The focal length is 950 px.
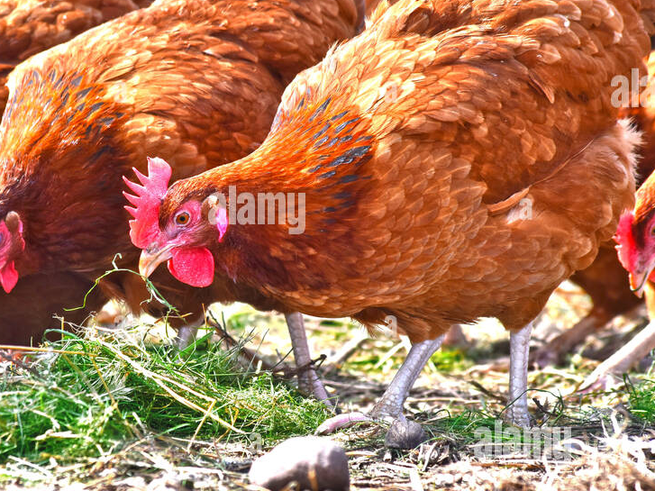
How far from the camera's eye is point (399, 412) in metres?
2.93

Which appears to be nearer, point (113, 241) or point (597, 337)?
point (113, 241)

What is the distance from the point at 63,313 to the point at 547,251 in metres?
1.70

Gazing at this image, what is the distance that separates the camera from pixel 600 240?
3.09 meters

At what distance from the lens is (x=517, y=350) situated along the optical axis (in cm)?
322

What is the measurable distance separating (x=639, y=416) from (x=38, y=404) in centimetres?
193

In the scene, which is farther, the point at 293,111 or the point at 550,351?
the point at 550,351

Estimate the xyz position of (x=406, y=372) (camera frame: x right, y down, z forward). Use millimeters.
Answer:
(251, 405, 3044)

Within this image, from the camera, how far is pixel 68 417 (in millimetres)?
2604

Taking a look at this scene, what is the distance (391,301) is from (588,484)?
76 centimetres

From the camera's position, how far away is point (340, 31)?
371 centimetres

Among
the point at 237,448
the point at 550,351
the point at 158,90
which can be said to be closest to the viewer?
the point at 237,448

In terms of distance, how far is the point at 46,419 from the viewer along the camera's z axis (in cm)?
260

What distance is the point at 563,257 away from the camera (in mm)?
2972

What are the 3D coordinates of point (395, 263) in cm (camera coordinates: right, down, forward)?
(19, 5, 266)

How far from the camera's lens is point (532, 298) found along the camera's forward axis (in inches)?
119

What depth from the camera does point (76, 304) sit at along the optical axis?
133 inches

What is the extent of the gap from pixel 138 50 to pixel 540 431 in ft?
6.11

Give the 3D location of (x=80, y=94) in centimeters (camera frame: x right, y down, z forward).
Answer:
(-84, -51, 317)

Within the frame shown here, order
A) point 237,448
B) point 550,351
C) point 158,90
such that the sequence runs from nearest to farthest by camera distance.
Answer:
point 237,448, point 158,90, point 550,351

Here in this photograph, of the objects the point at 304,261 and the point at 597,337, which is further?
the point at 597,337

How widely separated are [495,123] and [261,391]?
1.09 m

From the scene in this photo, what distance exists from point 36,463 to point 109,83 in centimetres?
137
